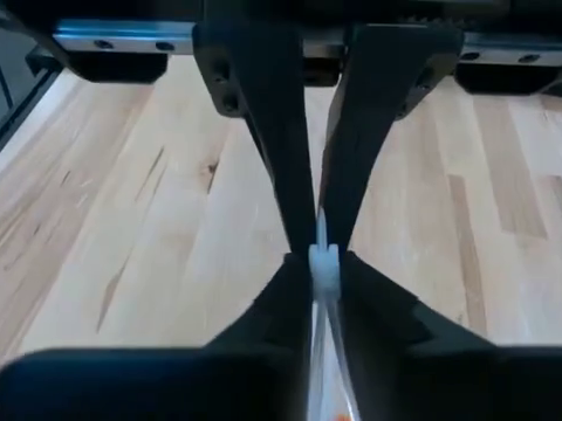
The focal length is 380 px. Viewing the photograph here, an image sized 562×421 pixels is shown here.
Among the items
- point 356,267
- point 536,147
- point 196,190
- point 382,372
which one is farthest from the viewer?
point 536,147

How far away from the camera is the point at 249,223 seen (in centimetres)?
31.4

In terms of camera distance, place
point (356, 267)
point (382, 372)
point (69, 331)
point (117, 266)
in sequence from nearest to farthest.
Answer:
point (382, 372) < point (356, 267) < point (69, 331) < point (117, 266)

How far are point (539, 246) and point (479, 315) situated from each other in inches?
3.94

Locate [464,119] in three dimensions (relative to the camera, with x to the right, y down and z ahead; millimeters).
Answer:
(202, -100, 416)

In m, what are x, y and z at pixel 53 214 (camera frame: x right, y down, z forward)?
(-0.179, 0.003, 0.300)

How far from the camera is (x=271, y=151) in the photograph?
11.0 cm

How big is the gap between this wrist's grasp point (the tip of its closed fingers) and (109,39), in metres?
0.099

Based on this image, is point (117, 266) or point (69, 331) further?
point (117, 266)

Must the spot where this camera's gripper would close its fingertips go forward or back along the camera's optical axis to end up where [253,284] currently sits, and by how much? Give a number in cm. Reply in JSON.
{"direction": "forward", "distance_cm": 17.7}

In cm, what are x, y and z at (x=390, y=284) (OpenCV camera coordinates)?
(2.4, 1.6, 8.2)

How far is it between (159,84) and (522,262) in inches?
15.04

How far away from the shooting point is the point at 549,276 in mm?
317

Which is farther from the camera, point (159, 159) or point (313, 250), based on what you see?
point (159, 159)

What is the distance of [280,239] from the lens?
1.016 ft

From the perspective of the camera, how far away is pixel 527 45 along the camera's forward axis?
0.121 metres

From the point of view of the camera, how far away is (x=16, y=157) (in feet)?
1.069

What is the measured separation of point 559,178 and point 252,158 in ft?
1.023

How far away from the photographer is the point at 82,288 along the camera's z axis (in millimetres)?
270

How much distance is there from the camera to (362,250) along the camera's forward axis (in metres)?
0.312

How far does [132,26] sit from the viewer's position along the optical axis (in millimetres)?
120

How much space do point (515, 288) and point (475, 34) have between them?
0.844 ft

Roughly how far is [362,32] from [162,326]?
0.230m

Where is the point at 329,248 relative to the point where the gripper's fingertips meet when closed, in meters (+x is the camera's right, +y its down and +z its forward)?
(0.002, -0.008, -0.002)

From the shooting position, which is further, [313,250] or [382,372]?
[313,250]

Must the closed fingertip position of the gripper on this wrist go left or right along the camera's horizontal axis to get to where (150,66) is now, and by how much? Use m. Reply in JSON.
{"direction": "left", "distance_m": 0.063}

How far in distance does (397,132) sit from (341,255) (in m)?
0.323
